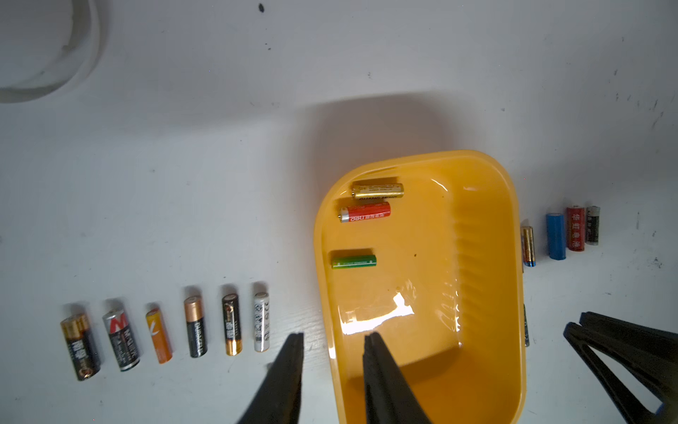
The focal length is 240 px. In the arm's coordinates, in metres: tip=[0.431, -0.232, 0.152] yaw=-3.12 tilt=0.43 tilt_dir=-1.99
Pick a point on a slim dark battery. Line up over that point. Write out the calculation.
Slim dark battery: at (194, 302)
Going straight down, the gripper lands at: (309, 252)
Error right in the picture ≈ -0.100 m
Error up in the picture ≈ -0.034 m
Picture right, in the arm's axes = (cos(yaw), sin(yaw)) = (cos(-3.12), sin(-3.12)) = (-1.000, -0.022)
Picture up, in the arm's axes = (-sin(yaw), cos(yaw)) = (0.022, -1.000)
Move = error right * picture right + error up * picture up = -0.100 * (-1.000, -0.022) + (-0.034) * (0.022, -1.000) = (0.099, 0.036) m
New position = tip + move = (0.431, -0.232) + (0.099, 0.036) = (0.530, -0.196) m
Distance to move = sqrt(0.099^2 + 0.036^2) = 0.105 m
Already lined up (within 0.02 m)? 0.105 >= 0.02, so no
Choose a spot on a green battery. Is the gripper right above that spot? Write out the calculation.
Green battery: at (354, 261)
Going straight down, the gripper lands at: (309, 252)
Error right in the picture ≈ 0.043 m
Error up in the picture ≈ -0.007 m
Picture right, in the arm's axes = (cos(yaw), sin(yaw)) = (cos(-3.12), sin(-3.12)) = (-1.000, -0.022)
Picture up, in the arm's axes = (-sin(yaw), cos(yaw)) = (0.022, -1.000)
Move = error right * picture right + error up * picture up = 0.043 * (-1.000, -0.022) + (-0.007) * (0.022, -1.000) = (-0.043, 0.006) m
New position = tip + move = (0.431, -0.232) + (-0.043, 0.006) = (0.388, -0.226) m
Distance to move = sqrt((-0.043)^2 + 0.006^2) = 0.043 m
Lined up (within 0.02 m)? 0.043 >= 0.02, so no
